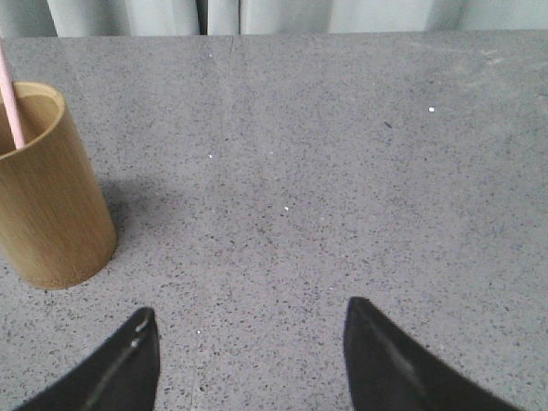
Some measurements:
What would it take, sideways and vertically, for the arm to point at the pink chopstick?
Shift it 6.2 inches left and 2.1 inches up.

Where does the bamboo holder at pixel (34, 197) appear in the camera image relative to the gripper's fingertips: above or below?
In the camera image, the bamboo holder at pixel (34, 197) is above the gripper's fingertips.

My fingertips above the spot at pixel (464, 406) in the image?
Yes.

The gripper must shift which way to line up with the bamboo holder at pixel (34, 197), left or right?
Easy: left.

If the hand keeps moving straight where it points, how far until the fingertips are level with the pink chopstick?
Looks like 7.9 inches.

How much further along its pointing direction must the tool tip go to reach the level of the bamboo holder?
Close to 6.2 inches.

